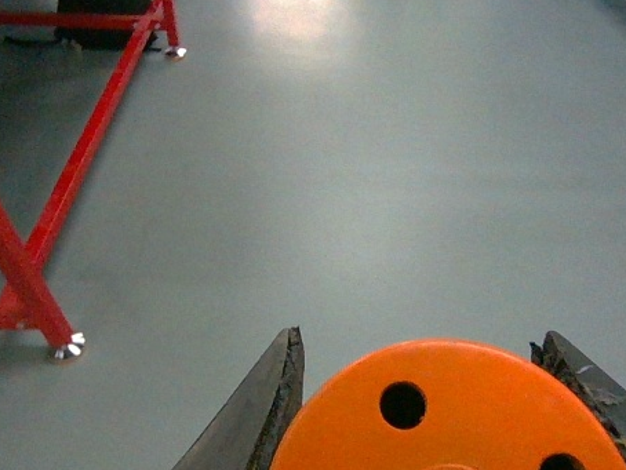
Q: Does the spot at pixel x=601, y=390 appear deeper in the image than the spot at pixel x=119, y=94?
Options: Yes | No
A: No
Q: Measure how far the spot at pixel x=468, y=411 and the spot at pixel x=601, y=390 are from each other.
Options: 0.015 m | 0.044 m | 0.009 m | 0.026 m
A: 0.026 m
Q: i need the depth for the spot at pixel x=229, y=425
Options: 0.016 m | 0.035 m | 0.074 m | 0.008 m
A: 0.074 m
Q: What's the range from the camera to the spot at pixel x=468, y=411?
Options: 0.115 m | 0.039 m | 0.067 m
A: 0.067 m
